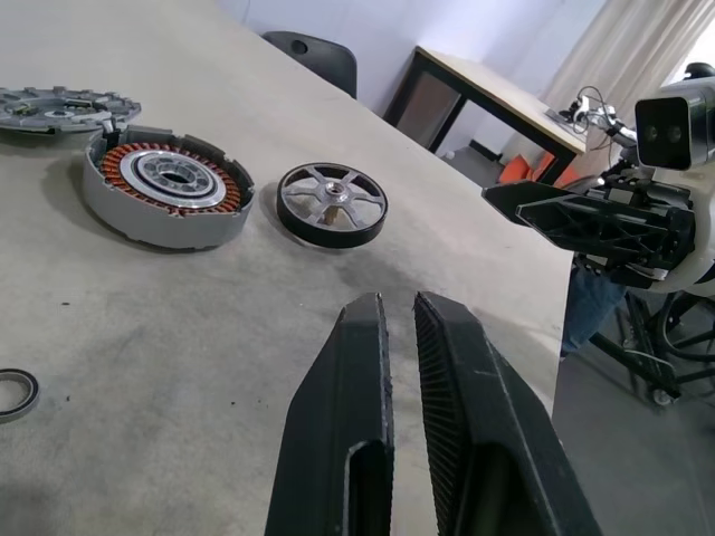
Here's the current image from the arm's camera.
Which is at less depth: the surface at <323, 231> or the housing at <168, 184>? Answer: the housing at <168, 184>
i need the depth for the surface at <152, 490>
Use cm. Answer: 14 centimeters
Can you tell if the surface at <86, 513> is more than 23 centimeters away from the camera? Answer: no
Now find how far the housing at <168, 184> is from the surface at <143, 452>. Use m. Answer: 0.14 meters
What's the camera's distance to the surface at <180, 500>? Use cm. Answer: 14 centimeters
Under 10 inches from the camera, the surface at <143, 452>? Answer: yes
